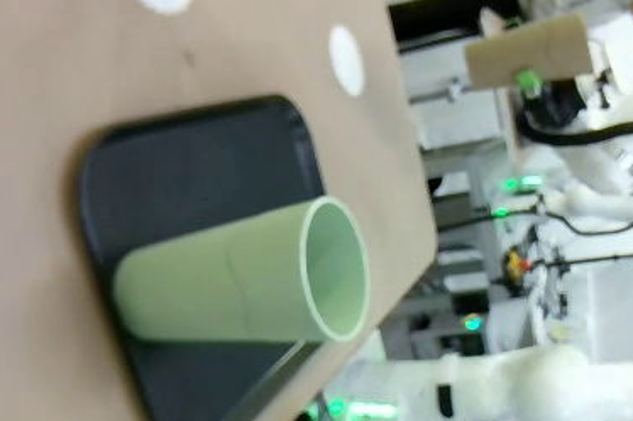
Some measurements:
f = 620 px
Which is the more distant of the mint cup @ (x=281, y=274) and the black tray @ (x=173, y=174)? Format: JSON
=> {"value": "black tray"}
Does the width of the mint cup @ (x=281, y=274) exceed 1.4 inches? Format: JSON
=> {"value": true}
